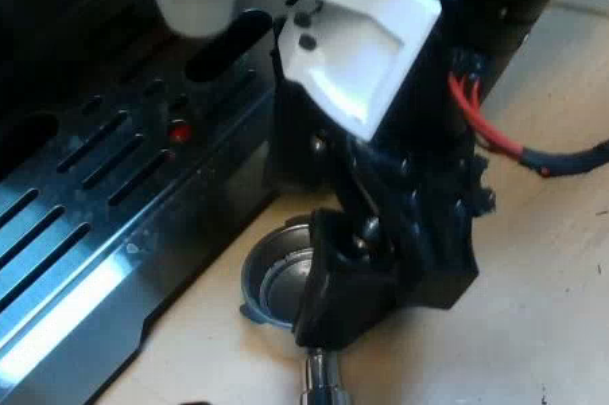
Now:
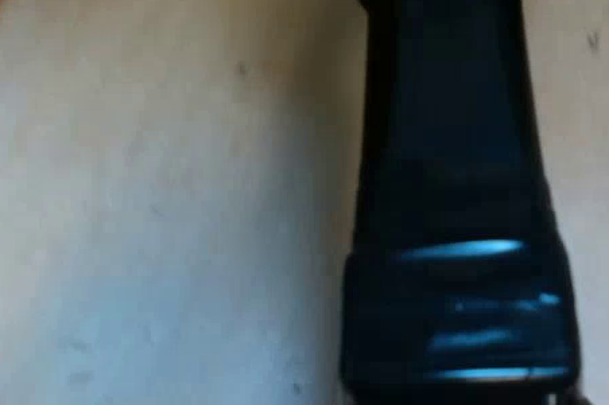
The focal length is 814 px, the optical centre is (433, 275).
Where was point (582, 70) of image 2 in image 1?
out of view
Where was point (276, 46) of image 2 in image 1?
hidden
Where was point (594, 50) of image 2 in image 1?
out of view
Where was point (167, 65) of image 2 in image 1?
hidden
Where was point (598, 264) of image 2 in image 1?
out of view
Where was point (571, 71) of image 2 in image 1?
out of view
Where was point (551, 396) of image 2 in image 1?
on the gripper
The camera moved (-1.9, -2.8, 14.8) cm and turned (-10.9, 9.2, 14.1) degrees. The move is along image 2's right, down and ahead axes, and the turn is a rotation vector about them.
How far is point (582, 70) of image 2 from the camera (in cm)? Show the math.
Same point in image 1: out of view, so can't triangulate
Estimated depth ≈ 27.2 cm
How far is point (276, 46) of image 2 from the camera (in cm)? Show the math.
Same point in image 1: hidden, so can't triangulate
Estimated depth ≈ 26.5 cm
